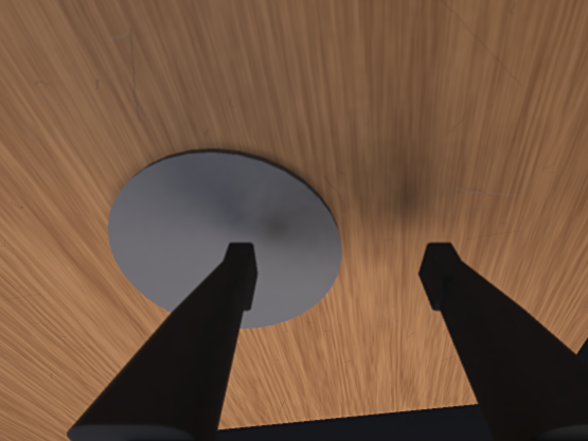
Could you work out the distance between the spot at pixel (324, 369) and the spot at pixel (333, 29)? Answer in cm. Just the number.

18.5

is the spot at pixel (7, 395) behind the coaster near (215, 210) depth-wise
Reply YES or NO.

YES

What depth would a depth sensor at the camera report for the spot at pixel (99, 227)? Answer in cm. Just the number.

12.8

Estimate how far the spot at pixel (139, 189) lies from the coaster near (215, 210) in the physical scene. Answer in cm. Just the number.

2.8

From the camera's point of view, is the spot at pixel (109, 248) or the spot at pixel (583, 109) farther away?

spot at pixel (109, 248)

